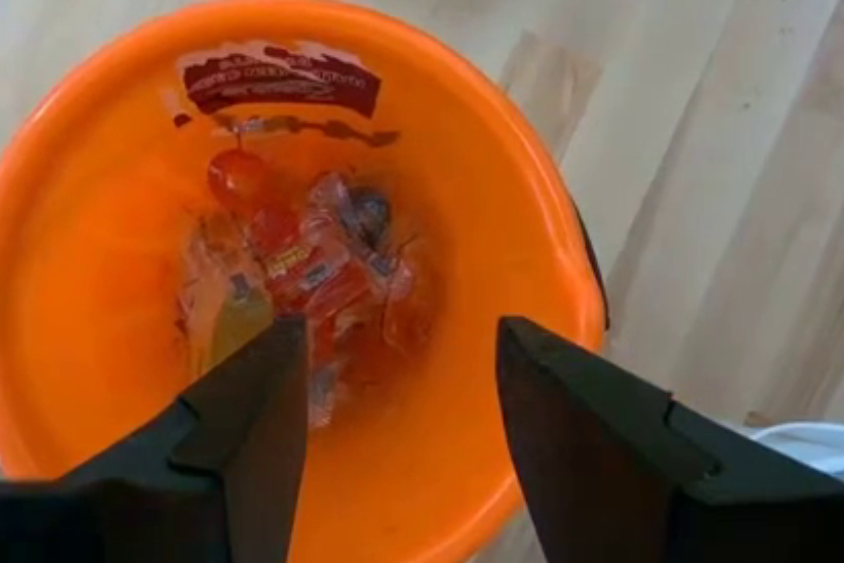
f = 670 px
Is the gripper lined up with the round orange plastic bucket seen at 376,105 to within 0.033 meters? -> yes
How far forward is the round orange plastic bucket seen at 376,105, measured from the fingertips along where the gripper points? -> 12.2 centimeters
